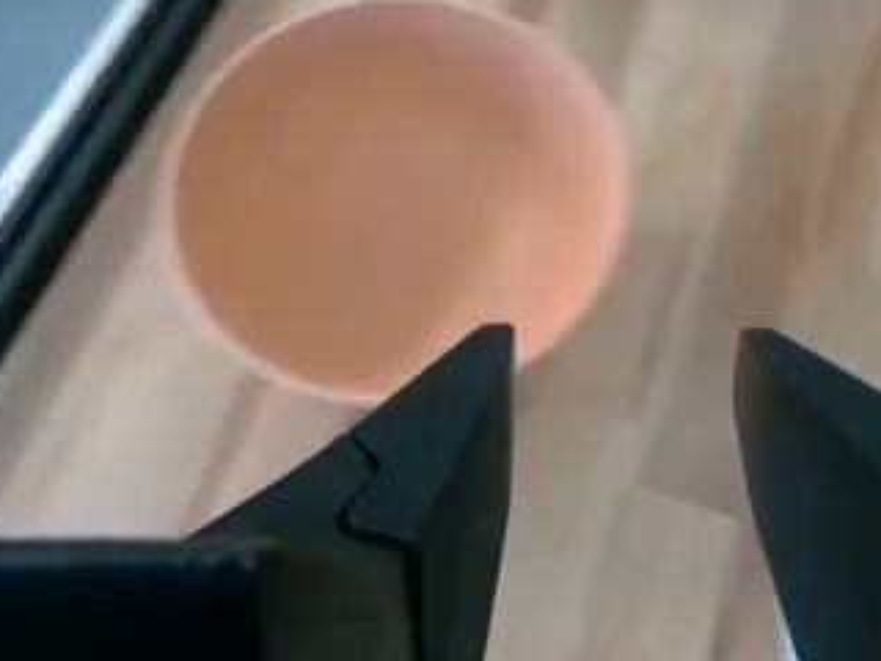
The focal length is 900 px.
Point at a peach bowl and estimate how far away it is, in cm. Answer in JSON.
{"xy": [397, 166], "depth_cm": 36.0}
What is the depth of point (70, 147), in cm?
36.4
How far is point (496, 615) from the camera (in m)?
0.306
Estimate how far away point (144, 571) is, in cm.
3.5
